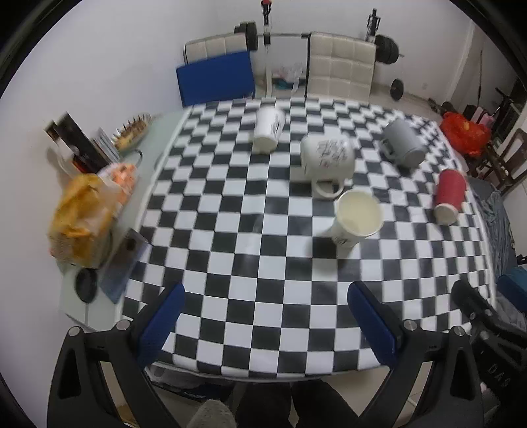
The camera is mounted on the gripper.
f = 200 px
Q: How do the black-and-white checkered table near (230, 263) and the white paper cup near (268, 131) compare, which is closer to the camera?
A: black-and-white checkered table
